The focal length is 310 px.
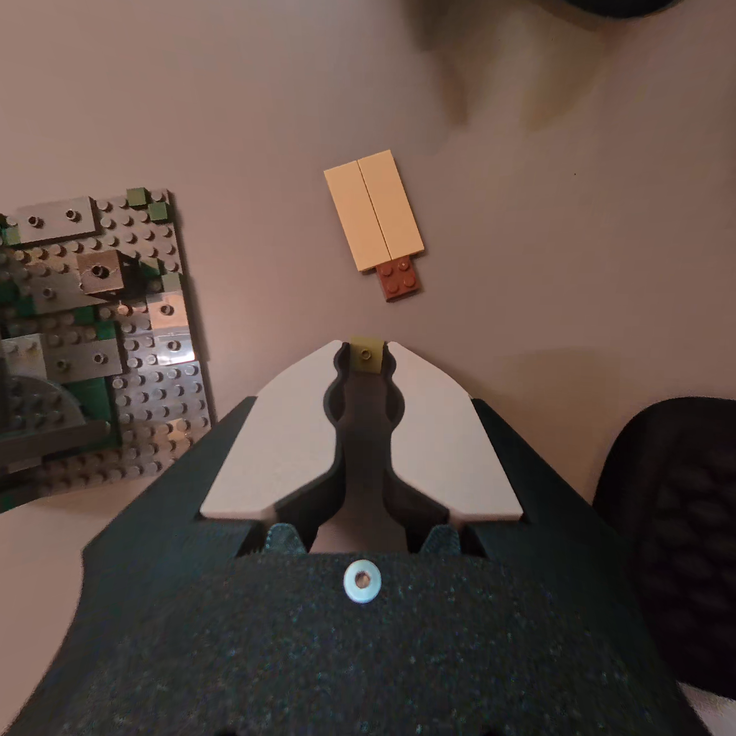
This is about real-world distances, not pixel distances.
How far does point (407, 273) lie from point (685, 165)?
14.8 centimetres

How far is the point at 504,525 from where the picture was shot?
0.062 metres

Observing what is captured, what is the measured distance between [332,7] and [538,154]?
121 mm

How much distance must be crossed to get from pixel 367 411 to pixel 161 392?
94 mm

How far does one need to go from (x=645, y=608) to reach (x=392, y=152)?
9.08 inches

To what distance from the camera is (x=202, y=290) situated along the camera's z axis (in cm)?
14.6

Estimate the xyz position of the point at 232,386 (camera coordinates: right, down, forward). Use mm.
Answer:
(-64, 9, 146)

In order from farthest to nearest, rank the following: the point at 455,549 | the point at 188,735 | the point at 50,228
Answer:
1. the point at 50,228
2. the point at 455,549
3. the point at 188,735

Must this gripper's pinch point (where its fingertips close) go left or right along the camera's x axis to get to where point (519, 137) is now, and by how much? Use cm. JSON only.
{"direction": "right", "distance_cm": 7.4}

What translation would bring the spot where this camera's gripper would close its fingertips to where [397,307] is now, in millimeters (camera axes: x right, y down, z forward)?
(15, -20, 4)

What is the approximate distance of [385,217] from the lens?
142mm

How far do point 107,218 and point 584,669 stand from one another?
8.11 inches

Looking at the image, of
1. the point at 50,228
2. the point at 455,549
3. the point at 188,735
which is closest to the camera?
the point at 188,735

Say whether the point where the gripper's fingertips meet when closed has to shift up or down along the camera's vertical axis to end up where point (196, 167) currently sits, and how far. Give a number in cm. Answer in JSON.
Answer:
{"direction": "up", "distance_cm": 8.5}

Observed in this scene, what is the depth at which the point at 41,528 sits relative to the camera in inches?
5.59

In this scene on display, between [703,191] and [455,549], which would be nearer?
[455,549]

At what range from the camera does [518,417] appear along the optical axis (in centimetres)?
14.9

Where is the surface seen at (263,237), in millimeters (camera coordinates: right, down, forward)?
(-49, -62, 146)

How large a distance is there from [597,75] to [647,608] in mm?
244

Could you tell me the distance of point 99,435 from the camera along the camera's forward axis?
130 millimetres

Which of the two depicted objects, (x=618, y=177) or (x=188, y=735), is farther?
(x=618, y=177)

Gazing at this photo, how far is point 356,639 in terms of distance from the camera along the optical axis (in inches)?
1.69

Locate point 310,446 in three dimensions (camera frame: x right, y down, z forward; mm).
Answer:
(-14, 20, 77)

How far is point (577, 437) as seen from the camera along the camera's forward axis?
0.490ft

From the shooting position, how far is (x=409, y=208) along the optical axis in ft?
0.469

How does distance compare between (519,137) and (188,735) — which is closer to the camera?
(188,735)

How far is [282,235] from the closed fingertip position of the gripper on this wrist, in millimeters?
67
